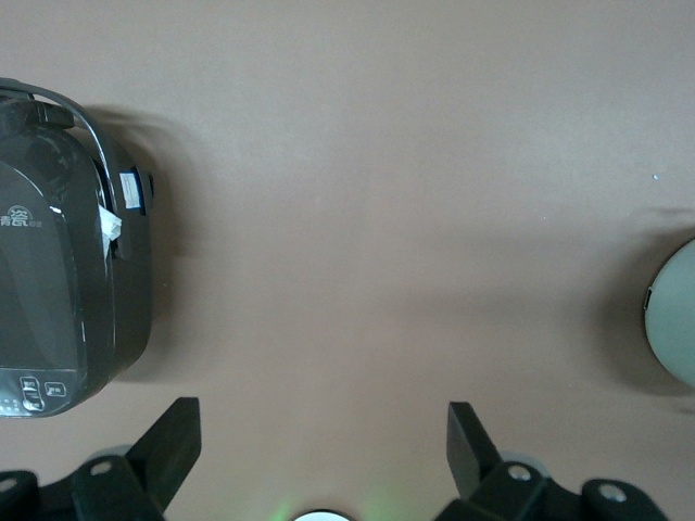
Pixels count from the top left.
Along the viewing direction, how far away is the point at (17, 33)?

22.7 in.

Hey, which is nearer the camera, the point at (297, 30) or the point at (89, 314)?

The point at (89, 314).

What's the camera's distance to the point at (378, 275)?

24.6 in.

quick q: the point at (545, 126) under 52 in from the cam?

Yes.

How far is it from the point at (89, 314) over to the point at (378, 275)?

14.6 in.

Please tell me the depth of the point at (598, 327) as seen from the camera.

24.8 in.

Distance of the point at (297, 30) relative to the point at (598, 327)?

24.0 in.

